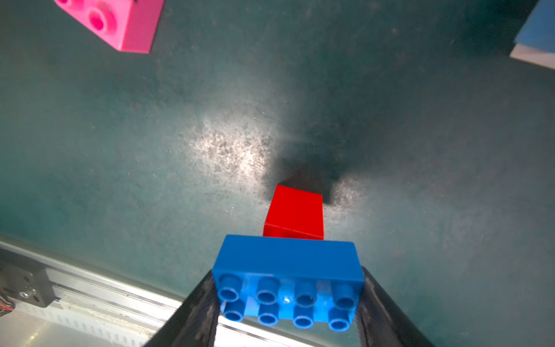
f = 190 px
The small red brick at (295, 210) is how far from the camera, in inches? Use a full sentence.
The distance between the camera and the small red brick at (295, 210) comes out to 4.6 inches.
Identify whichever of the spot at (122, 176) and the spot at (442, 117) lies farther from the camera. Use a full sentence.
Given the spot at (122, 176) and the spot at (442, 117), the farther one from the lens is the spot at (122, 176).
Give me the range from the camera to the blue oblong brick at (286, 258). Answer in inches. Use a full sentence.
The blue oblong brick at (286, 258) has a depth from the camera of 3.2 inches.
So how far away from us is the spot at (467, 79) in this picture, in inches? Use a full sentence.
The distance between the lens and the spot at (467, 79) is 3.8 inches.
